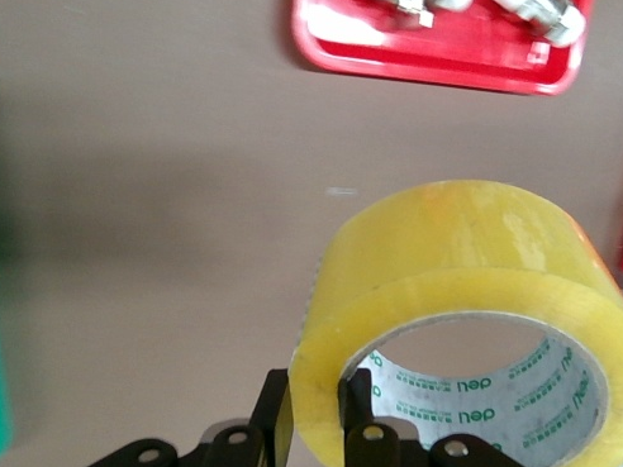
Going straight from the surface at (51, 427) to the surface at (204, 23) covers 38.3 centimetres.
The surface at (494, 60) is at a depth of 50.4 centimetres.
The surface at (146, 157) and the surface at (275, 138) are 11.3 centimetres apart.
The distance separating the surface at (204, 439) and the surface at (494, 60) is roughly 49.6 centimetres.
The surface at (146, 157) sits 41.8 centimetres from the camera.
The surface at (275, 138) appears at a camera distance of 45.2 centimetres.
